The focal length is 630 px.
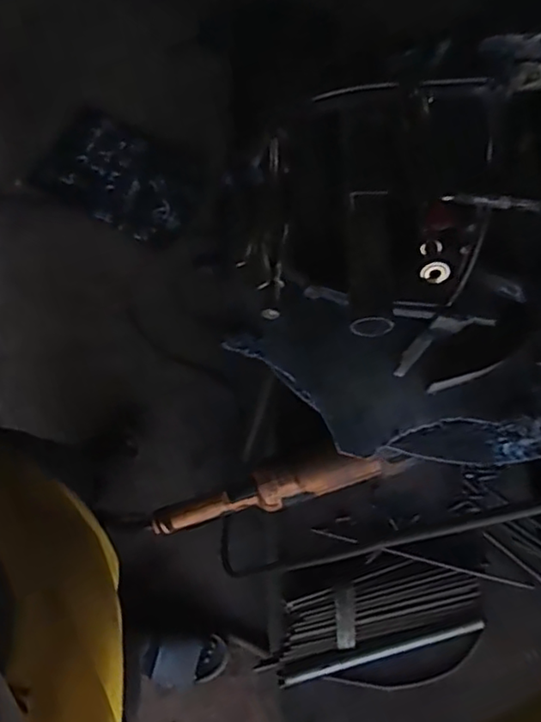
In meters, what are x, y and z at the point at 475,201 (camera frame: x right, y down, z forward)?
(0.139, -0.108, 0.441)

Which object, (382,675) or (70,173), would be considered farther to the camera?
(70,173)

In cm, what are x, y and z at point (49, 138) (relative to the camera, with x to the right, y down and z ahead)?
(-57.9, -57.9, 164.2)

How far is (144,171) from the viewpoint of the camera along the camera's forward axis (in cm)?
152.5

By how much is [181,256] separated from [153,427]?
383 mm

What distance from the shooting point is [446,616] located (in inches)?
29.01

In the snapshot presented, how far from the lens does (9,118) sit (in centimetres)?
161.8

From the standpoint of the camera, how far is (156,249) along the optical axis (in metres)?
1.42

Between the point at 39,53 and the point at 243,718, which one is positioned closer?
the point at 243,718

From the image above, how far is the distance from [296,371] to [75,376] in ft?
3.25

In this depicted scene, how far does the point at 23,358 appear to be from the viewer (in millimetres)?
1378

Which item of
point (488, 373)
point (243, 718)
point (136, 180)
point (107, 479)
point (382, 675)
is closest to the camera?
point (488, 373)

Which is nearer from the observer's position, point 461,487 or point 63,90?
point 461,487

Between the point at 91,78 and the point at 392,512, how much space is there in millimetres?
1426

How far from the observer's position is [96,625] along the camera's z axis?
33.8 cm

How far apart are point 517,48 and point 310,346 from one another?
25.2 centimetres

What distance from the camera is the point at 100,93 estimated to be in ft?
5.47

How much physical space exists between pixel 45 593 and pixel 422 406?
1.027 feet

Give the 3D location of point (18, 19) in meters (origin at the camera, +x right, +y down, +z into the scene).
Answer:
(-0.644, -0.869, 1.612)

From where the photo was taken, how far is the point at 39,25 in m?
1.64

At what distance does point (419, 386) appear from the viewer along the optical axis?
499 millimetres

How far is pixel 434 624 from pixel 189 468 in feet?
2.22

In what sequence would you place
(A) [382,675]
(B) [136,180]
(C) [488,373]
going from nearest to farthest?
(C) [488,373] < (A) [382,675] < (B) [136,180]
